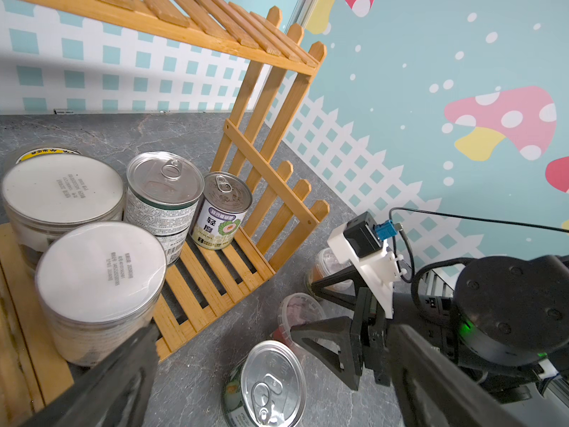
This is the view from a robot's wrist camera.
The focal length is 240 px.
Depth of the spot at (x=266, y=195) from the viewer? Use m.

0.362 m

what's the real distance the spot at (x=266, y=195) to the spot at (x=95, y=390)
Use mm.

306 mm

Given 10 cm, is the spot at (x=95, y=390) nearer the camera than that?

yep

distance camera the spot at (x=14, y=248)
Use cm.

23.3 cm

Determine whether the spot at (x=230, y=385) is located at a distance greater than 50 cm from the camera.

nope

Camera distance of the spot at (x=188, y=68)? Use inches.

22.1 in

